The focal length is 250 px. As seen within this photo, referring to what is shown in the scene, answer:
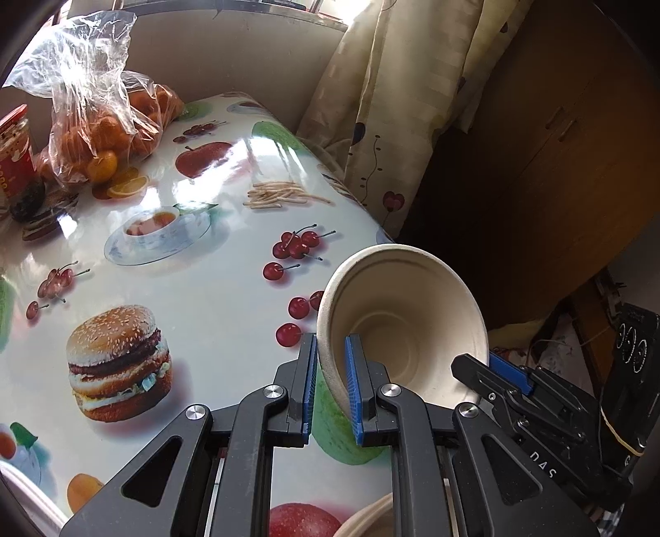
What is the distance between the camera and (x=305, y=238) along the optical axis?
24.6cm

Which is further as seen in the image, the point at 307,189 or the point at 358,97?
the point at 358,97

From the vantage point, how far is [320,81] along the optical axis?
46.7 cm

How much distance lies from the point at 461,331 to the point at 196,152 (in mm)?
354

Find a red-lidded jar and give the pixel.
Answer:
(16, 161)

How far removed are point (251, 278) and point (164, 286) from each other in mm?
75

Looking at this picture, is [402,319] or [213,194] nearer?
[402,319]

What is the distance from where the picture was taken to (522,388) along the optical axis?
12.9cm

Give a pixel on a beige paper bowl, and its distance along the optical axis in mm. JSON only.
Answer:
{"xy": [406, 314], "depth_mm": 193}

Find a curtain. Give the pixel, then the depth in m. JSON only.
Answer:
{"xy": [395, 103], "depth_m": 0.339}

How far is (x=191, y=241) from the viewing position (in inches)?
8.04

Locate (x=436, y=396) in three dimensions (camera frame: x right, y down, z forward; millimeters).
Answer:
(78, 86, 157)

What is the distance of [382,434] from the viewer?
66 mm

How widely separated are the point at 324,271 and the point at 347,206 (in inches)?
3.78

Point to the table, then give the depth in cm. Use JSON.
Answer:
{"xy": [214, 289], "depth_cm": 19.0}

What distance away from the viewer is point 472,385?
0.449ft

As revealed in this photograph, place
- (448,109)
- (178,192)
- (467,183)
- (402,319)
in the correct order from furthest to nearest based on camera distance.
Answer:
1. (467,183)
2. (448,109)
3. (178,192)
4. (402,319)

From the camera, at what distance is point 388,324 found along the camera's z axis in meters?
0.191

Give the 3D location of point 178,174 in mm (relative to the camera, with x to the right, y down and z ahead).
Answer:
(-174, -120, 240)

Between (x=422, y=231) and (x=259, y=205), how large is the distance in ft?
2.545

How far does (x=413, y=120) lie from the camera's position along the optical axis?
35.4 cm
